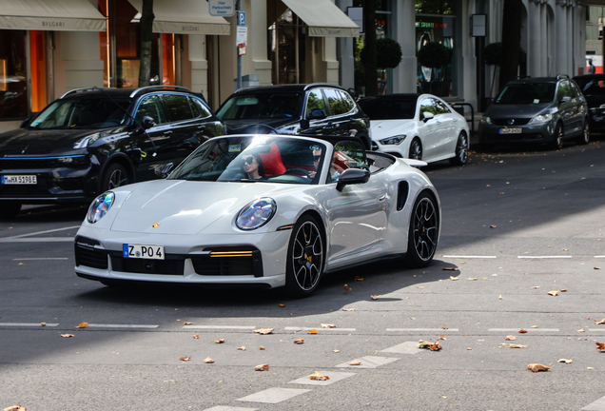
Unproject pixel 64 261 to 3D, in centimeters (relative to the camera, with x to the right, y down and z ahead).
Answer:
(-223, 52, 948)

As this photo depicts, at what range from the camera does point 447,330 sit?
643 centimetres

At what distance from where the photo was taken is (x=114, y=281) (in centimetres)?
736

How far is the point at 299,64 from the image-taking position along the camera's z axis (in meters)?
31.1

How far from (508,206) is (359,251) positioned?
19.6 feet

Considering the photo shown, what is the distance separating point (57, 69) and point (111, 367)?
17616mm

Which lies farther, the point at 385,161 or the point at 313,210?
the point at 385,161

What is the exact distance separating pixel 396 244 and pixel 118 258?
8.57ft

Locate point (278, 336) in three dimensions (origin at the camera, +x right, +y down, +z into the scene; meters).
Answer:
(-0.15, 0.81, 6.27)

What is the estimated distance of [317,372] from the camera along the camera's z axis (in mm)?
5309

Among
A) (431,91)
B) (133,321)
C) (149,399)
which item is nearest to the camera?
(149,399)

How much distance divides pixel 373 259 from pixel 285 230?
146 cm

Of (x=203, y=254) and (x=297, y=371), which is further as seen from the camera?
(x=203, y=254)

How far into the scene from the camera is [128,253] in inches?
284

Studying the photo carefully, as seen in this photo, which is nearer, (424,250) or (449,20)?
(424,250)

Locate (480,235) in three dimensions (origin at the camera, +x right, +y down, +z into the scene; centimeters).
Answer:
(197, 33, 1117)

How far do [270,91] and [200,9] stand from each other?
335 inches

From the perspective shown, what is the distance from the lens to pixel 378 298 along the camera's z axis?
7.60m

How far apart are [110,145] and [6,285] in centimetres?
505

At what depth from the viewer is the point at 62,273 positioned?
28.8 ft

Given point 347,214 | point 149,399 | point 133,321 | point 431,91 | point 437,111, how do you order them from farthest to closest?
point 431,91, point 437,111, point 347,214, point 133,321, point 149,399

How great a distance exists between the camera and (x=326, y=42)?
104 feet

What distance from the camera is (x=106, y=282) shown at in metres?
7.49
